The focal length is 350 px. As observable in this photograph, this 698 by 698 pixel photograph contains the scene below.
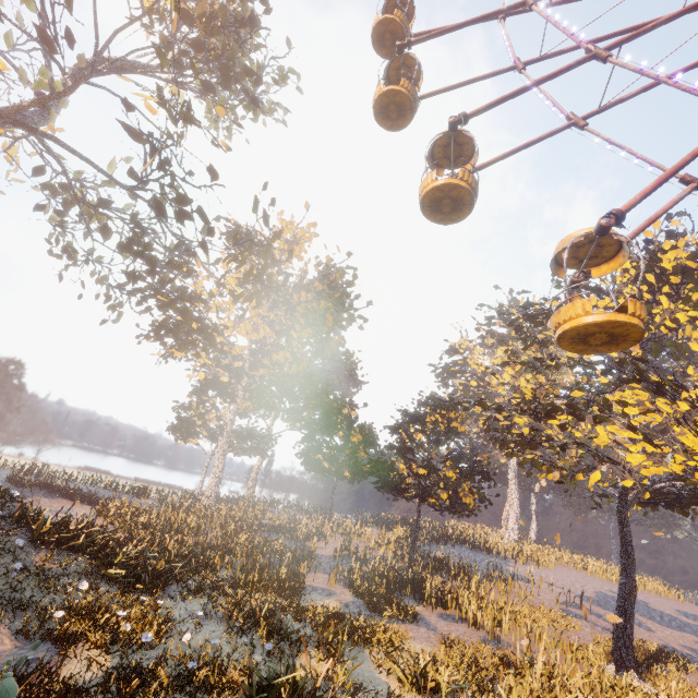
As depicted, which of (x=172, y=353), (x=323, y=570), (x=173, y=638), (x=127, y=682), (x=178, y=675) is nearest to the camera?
(x=127, y=682)

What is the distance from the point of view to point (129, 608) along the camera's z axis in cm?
1093

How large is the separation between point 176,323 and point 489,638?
32.5m

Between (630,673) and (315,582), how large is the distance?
1363cm

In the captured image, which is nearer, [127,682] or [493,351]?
[127,682]

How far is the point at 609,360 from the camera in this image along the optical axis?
34.2 meters

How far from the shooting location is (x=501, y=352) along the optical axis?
5628 cm

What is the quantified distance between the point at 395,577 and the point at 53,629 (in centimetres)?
1529

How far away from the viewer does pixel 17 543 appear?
10.6 metres

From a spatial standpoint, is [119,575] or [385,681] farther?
[119,575]

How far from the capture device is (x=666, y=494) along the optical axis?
17969 millimetres

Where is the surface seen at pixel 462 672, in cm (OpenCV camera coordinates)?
(379, 1076, 1161)

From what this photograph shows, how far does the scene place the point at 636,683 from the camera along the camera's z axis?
12555 millimetres

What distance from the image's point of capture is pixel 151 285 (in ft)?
83.4

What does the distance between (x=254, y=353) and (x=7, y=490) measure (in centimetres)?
2347

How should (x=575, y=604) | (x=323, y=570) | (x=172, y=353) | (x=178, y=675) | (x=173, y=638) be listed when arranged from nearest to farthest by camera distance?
(x=178, y=675) → (x=173, y=638) → (x=323, y=570) → (x=575, y=604) → (x=172, y=353)

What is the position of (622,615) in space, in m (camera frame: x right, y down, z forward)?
(11.53, 11.25, 14.73)

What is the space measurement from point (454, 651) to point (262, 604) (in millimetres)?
7217

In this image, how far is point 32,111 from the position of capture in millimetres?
15094

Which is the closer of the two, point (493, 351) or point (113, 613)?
point (113, 613)

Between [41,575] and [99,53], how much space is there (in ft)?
73.1

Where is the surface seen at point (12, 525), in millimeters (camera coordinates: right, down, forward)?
(-10906, 5709, 11312)

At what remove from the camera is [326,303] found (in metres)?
33.0
